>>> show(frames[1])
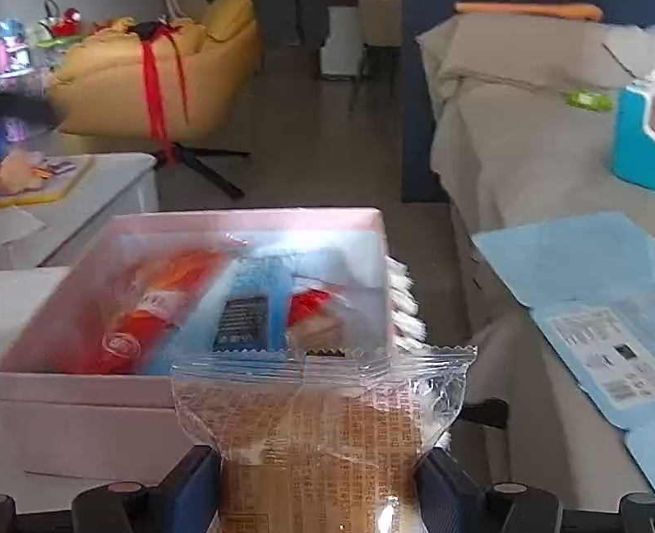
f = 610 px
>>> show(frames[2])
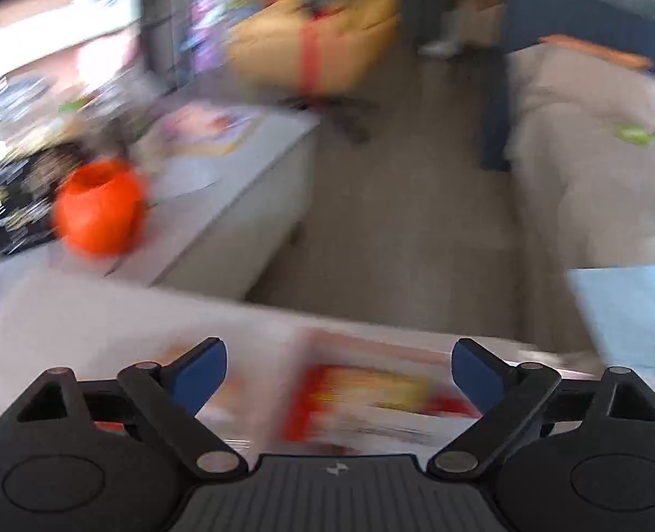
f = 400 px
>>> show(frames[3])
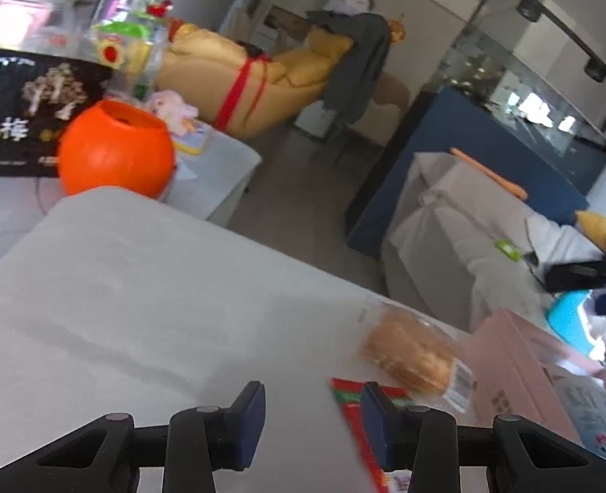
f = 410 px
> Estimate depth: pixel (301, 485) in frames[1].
11.7 cm
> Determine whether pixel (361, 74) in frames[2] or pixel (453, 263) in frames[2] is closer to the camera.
pixel (453, 263) in frames[2]
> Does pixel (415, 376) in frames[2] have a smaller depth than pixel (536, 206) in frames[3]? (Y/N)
Y
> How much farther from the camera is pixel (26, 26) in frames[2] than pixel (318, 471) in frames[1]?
114.0 cm
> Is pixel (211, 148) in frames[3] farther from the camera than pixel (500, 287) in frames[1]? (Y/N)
Y
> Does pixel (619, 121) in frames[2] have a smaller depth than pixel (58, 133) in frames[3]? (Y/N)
N
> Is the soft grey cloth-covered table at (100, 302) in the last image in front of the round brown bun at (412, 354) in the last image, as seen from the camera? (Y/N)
Y
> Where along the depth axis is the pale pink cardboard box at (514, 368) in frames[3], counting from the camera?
28.1 cm
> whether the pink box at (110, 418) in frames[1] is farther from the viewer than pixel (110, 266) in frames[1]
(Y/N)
N
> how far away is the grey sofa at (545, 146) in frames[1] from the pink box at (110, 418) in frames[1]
100.4 cm
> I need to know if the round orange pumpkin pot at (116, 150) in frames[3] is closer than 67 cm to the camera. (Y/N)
Y
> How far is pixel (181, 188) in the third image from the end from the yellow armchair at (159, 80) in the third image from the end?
49.0 cm
